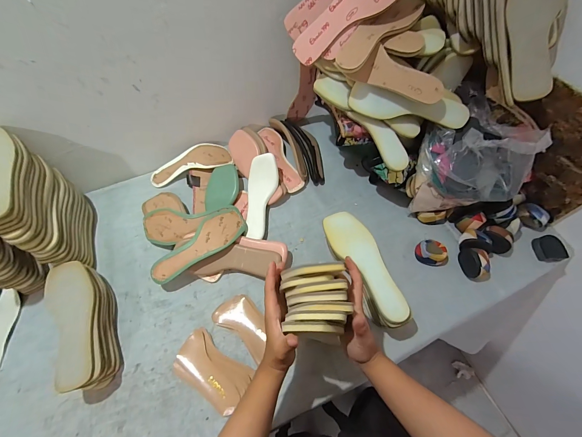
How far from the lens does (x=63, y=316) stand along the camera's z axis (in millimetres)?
522

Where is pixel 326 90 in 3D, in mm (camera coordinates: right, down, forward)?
(73, -268, 585)

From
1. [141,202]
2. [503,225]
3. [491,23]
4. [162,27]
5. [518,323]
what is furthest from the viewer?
[518,323]

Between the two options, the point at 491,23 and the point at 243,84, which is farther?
the point at 243,84

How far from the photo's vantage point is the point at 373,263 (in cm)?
54.8

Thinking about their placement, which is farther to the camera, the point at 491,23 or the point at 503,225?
the point at 503,225

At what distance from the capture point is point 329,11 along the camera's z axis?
1.756 feet

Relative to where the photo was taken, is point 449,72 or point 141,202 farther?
point 141,202

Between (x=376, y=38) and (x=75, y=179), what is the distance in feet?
2.543

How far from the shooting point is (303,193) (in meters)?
0.748

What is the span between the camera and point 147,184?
2.542ft

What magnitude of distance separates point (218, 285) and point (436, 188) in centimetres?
52.8

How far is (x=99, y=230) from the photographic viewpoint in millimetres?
715

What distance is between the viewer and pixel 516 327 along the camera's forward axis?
2.952ft

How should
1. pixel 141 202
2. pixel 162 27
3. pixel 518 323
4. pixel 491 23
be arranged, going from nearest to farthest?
1. pixel 491 23
2. pixel 162 27
3. pixel 141 202
4. pixel 518 323

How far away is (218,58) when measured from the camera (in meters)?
0.634

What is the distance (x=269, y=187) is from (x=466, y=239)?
47.1cm

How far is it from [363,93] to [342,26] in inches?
5.04

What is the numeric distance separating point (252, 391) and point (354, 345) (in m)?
0.151

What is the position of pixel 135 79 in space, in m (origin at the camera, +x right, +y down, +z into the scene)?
(-0.330, -0.295, 0.595)

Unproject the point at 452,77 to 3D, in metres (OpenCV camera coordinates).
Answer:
(0.338, -0.295, 0.585)

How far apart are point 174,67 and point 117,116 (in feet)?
0.589

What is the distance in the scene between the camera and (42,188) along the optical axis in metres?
0.569
